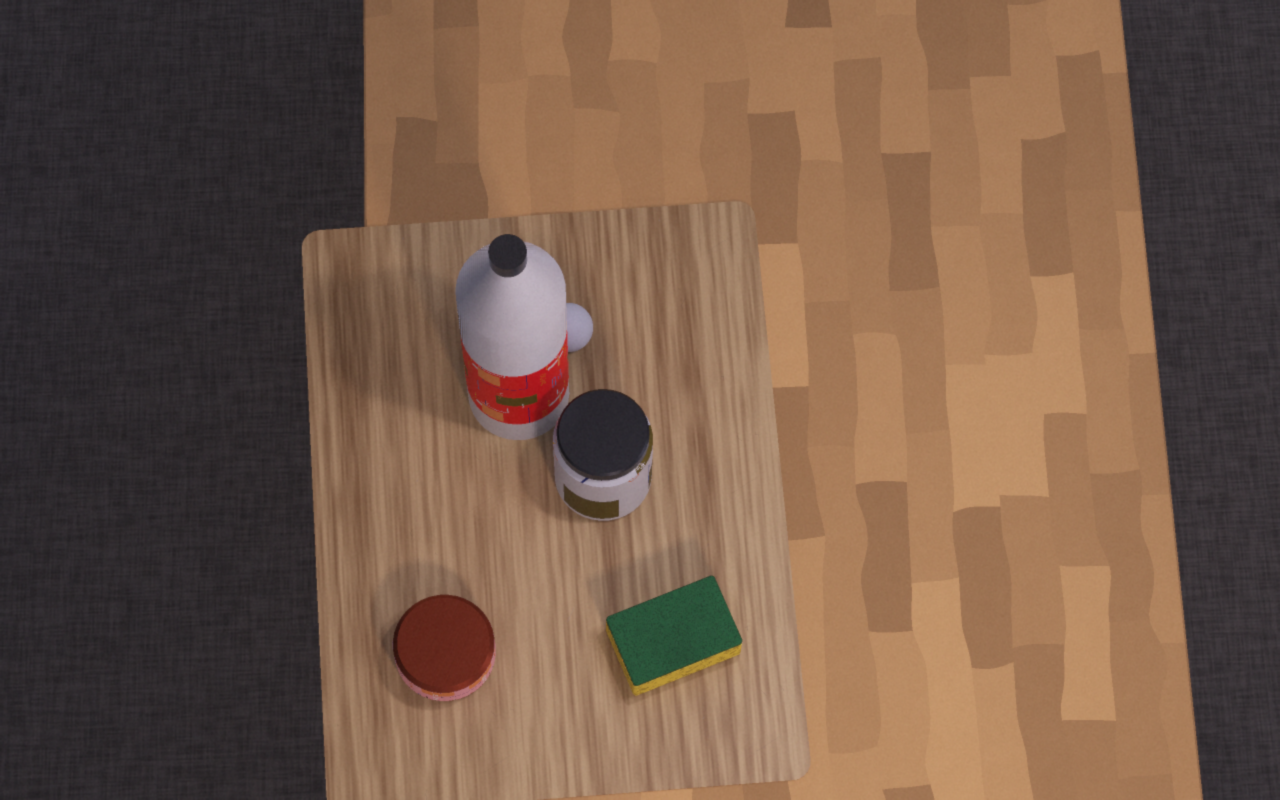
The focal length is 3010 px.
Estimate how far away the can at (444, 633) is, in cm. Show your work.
True size ≈ 8.8 cm
Opposite edges: (444, 595), (444, 700)
Size in pixels = 700 − 595 = 105 px
Distance = focal length × true size ÷ size in pixels = 3010 × 8.8 ÷ 105 = 252.3 cm
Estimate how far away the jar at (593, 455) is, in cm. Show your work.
True size ≈ 8.1 cm
Opposite edges: (554, 455), (652, 455)
Size in pixels = 652 − 554 = 98 px
Distance = focal length × true size ÷ size in pixels = 3010 × 8.1 ÷ 98 = 248.8 cm
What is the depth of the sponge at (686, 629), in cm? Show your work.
True size ≈ 10.0 cm
Opposite edges: (618, 657), (729, 612)
Size in pixels = √((729 − 618)² + (657 − 612)²) = 120 px
Distance = focal length × true size ÷ size in pixels = 3010 × 10.0 ÷ 120 = 250.8 cm
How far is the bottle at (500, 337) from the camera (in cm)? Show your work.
True size ≈ 8.5 cm
Opposite edges: (461, 339), (566, 334)
Size in pixels = √((566 − 461)² + (339 − 334)²) = 105 px
Distance = focal length × true size ÷ size in pixels = 3010 × 8.5 ÷ 105 = 243.7 cm
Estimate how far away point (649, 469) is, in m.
2.528
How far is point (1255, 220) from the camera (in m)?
3.645
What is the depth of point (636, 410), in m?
2.489
